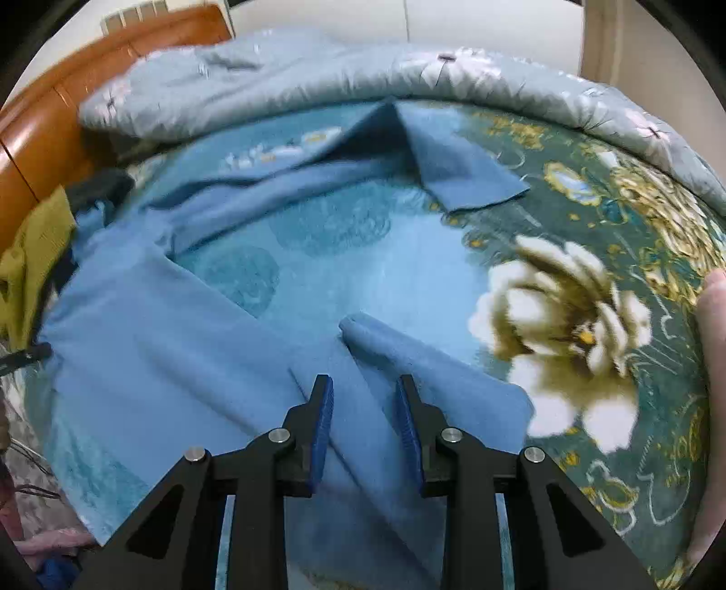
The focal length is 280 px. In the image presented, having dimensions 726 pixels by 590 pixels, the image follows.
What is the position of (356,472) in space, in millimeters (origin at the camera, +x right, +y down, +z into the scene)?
(-2, 77, 117)

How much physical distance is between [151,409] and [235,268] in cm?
13.5

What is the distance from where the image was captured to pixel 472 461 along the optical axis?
0.212 feet

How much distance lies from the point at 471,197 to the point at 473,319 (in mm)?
128

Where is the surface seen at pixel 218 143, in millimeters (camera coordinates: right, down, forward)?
(-284, -333, 424)

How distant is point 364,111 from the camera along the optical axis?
14.76 inches

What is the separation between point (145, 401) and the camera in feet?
0.506

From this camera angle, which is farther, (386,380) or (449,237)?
(449,237)

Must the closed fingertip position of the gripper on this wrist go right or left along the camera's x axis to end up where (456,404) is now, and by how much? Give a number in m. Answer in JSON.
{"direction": "right", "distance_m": 0.044}

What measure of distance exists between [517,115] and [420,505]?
540 mm

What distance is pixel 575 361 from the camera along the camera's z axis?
0.133m

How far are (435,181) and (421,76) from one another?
0.308 meters

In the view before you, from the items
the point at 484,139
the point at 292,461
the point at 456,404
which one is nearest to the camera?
the point at 292,461

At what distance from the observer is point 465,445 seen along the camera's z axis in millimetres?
71

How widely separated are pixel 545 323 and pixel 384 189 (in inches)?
7.12

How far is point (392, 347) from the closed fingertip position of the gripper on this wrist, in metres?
0.027

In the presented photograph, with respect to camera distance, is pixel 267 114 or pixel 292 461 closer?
pixel 292 461

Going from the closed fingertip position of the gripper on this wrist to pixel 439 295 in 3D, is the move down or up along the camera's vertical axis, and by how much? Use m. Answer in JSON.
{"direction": "up", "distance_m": 0.047}

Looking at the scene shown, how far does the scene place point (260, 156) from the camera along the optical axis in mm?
343

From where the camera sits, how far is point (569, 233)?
187 mm

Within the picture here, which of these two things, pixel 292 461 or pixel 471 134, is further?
pixel 471 134

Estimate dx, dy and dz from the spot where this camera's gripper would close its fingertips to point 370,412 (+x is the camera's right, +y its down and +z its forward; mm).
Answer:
(4, 14, 4)

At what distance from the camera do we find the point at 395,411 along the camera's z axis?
5.16 inches

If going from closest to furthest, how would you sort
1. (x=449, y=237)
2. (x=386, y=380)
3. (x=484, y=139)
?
1. (x=386, y=380)
2. (x=449, y=237)
3. (x=484, y=139)

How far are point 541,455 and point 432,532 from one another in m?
0.069

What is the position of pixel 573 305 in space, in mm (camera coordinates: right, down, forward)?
(148, -4, 152)

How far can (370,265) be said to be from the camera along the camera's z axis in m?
0.196
